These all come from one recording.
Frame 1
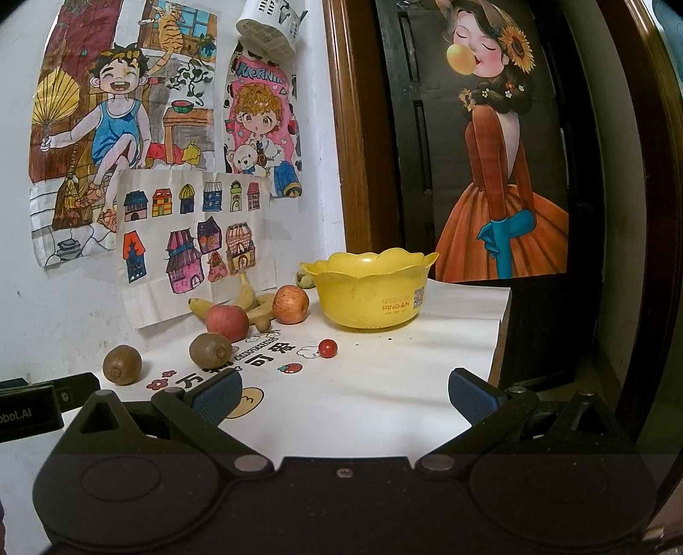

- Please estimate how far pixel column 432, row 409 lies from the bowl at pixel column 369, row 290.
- 7.8 inches
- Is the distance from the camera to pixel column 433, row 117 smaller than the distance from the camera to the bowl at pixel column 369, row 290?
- No
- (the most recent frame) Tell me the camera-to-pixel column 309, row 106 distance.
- 30.9 inches
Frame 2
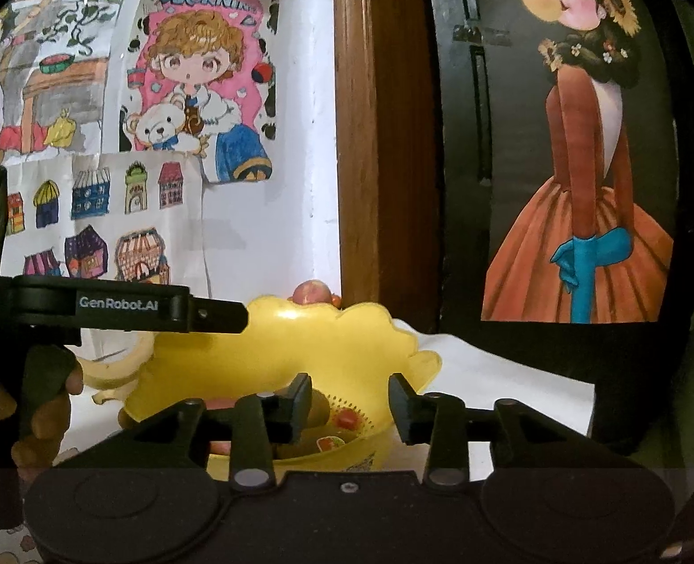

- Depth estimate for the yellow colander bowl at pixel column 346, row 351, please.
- 12.1 inches
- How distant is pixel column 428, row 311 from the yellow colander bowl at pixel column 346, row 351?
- 17.6 inches
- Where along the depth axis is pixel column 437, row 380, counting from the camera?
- 14.1 inches
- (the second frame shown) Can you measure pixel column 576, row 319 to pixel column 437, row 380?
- 22.2 inches
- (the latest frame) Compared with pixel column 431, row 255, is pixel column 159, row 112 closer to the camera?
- Yes
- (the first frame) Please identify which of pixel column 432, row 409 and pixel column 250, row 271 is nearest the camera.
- Pixel column 432, row 409
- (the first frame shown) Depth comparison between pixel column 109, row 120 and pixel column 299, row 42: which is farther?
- Pixel column 299, row 42
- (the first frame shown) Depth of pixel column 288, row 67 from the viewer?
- 27.2 inches
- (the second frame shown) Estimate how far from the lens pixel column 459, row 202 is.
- 26.0 inches
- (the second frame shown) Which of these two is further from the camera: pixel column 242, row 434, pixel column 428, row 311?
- Pixel column 428, row 311
